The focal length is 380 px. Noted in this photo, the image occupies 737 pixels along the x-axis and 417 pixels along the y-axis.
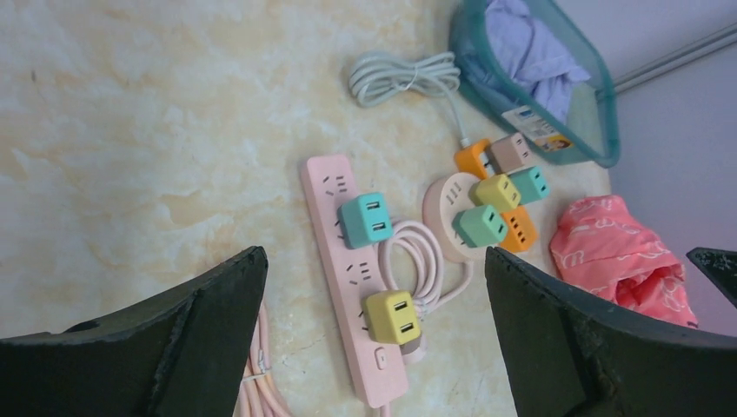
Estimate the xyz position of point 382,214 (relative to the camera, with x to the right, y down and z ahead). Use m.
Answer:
(0.007, 0.005, 0.314)

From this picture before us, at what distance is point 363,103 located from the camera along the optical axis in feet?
1.387

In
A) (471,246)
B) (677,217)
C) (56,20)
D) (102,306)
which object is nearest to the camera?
(102,306)

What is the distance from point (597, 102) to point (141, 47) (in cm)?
71.7

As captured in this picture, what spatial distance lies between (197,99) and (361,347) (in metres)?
0.258

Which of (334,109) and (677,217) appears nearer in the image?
(334,109)

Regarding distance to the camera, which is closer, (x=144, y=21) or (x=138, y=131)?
(x=138, y=131)

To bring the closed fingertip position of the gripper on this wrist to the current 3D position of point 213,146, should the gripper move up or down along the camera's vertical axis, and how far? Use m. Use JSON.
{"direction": "up", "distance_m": 0.073}

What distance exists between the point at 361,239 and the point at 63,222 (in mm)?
210

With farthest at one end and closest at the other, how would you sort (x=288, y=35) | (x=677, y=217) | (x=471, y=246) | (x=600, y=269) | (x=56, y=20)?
1. (x=677, y=217)
2. (x=600, y=269)
3. (x=471, y=246)
4. (x=288, y=35)
5. (x=56, y=20)

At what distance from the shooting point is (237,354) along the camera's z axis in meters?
0.120

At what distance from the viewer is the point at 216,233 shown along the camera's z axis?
0.308 metres

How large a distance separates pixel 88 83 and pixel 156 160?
72 millimetres

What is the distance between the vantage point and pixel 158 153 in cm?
29.6

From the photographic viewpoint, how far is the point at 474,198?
17.84 inches

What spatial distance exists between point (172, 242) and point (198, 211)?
0.032m

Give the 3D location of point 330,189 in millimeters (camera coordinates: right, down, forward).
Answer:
(-40, -17, 346)

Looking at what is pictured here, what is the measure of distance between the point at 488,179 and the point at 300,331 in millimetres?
272

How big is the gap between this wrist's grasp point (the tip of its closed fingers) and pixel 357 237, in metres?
0.170

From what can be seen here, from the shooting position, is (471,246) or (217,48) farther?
(471,246)

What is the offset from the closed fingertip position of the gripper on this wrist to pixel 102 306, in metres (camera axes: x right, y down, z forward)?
(-0.186, 0.048, 0.105)

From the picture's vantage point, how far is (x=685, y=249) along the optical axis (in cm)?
71.5

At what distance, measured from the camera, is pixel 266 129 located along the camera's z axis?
355 millimetres

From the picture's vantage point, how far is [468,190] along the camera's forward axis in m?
0.460

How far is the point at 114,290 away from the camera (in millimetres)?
260

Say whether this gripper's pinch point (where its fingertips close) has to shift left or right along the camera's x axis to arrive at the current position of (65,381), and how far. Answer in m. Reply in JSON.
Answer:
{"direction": "left", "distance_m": 0.045}

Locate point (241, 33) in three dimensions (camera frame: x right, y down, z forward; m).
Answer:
(-0.130, -0.171, 0.363)
